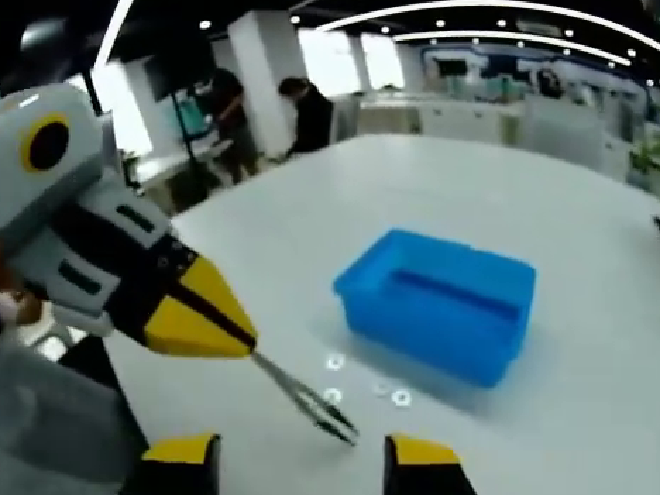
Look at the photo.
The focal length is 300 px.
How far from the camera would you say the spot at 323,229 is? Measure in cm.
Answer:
49.2 centimetres
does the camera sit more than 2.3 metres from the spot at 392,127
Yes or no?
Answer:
yes
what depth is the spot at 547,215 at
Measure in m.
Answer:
0.439 metres
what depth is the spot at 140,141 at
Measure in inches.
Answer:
142.2 inches
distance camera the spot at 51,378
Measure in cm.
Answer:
17.4 centimetres
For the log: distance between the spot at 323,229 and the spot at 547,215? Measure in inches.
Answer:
16.3 inches
